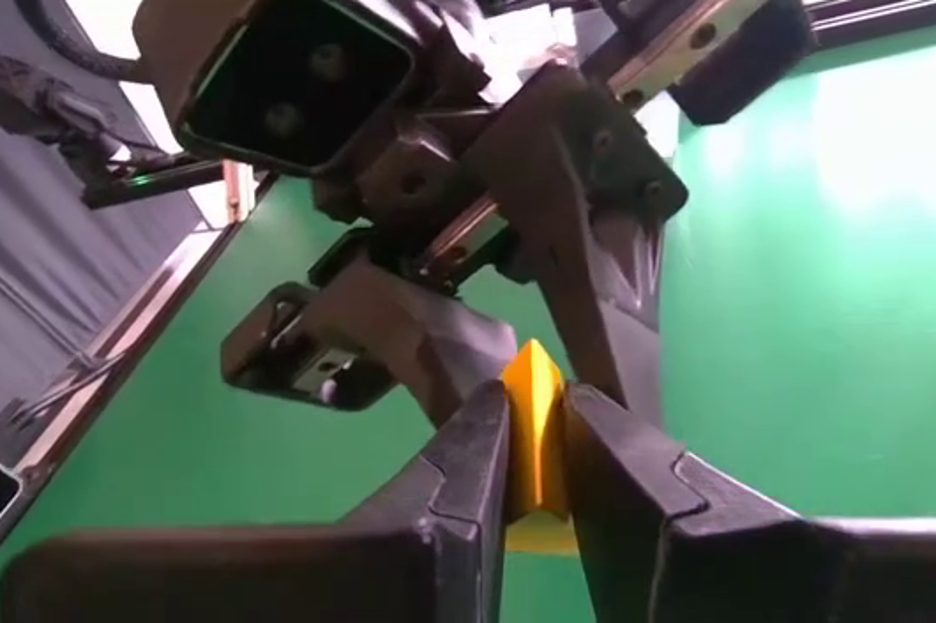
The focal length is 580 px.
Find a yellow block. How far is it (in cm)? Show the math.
Position in the image: (539, 533)
Edges: (535, 341), (542, 551)
Apparent size = √((542 - 535)² + (551 - 341)²) = 210 px
True size ≈ 3.6 cm
Depth = focal length × true size / apparent size = 580 × 3.6 / 210 = 9.9 cm
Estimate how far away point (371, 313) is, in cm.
14.8
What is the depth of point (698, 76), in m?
0.15
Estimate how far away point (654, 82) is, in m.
0.14
